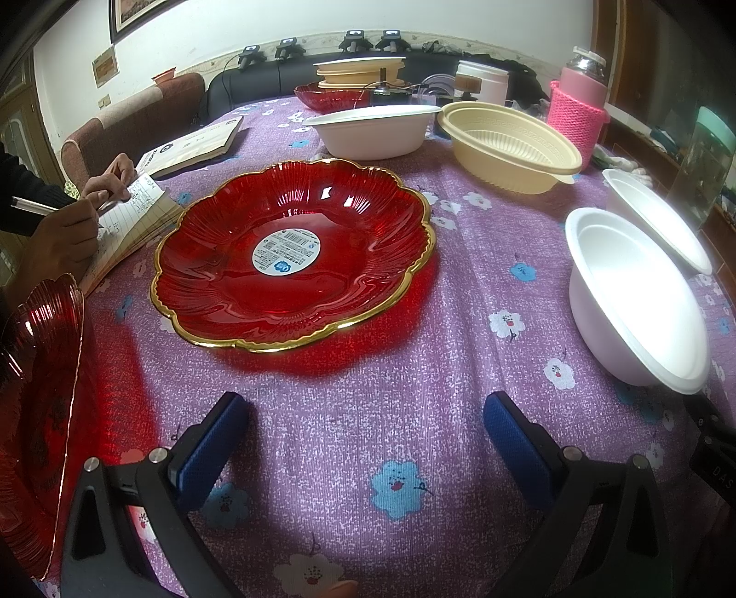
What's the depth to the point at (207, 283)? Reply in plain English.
The distance between the lens and the point at (207, 283) is 15 centimeters.
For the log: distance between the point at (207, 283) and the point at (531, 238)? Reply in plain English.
The distance from the point at (207, 283) to the point at (531, 238) is 22 centimeters.
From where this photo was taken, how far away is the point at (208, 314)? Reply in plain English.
The distance from the camera to the point at (208, 314) is 13 centimeters.
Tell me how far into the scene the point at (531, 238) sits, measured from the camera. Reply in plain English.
From where the picture was taken, the point at (531, 238) is about 18 centimeters away.
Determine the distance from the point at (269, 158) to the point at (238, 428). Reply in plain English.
Straight-line distance, the point at (269, 158) to the point at (238, 428): 28 centimeters.
